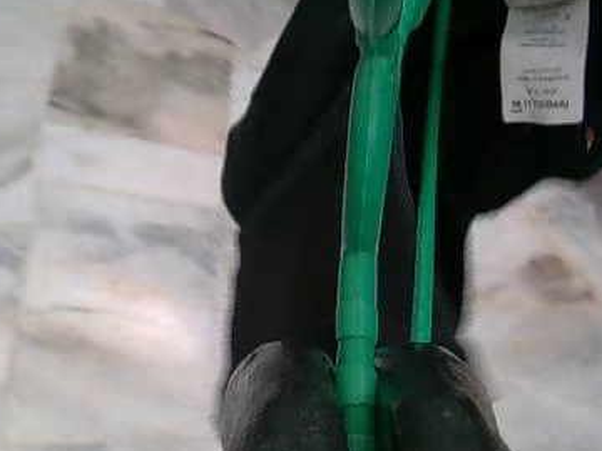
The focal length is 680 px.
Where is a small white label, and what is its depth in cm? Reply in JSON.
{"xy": [545, 39], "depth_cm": 20.5}
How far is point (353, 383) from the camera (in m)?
0.085
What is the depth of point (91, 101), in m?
1.194
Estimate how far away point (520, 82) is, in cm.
21.4
